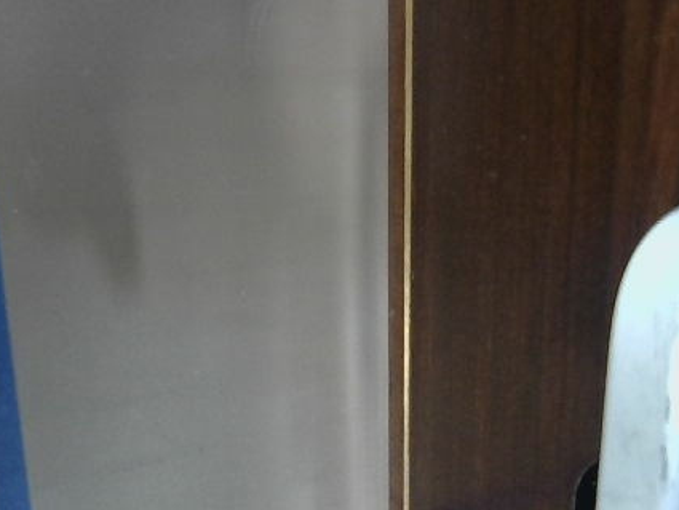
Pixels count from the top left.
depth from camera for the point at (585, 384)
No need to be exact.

Somewhere near 7 inches.

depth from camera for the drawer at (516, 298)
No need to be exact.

Somewhere near 8 inches.

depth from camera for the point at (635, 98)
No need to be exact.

Somewhere near 6 inches.

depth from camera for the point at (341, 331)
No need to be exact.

Somewhere near 10 inches.

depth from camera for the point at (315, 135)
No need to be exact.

Somewhere near 10 inches.

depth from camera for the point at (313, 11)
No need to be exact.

Somewhere near 9 inches.

